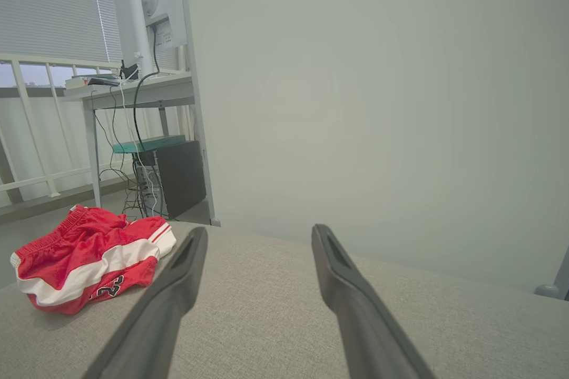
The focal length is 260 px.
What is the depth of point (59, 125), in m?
2.019
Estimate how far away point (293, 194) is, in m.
0.763
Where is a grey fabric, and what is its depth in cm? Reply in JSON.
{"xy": [489, 332], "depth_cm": 26.5}
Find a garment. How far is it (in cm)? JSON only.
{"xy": [95, 258], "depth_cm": 36.7}
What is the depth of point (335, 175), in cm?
67.7
